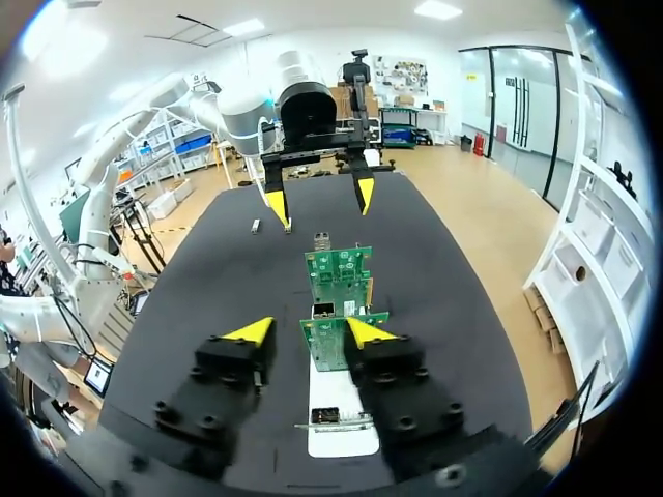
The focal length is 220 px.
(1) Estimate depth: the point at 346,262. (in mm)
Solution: About 218 mm
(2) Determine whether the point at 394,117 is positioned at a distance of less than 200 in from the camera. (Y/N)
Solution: Y
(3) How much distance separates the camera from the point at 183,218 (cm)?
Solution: About 238.0 cm
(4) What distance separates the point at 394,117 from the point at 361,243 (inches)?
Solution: About 155.8 in
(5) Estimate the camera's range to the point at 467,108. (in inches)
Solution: About 123.8 in
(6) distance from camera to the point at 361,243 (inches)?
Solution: About 17.3 in
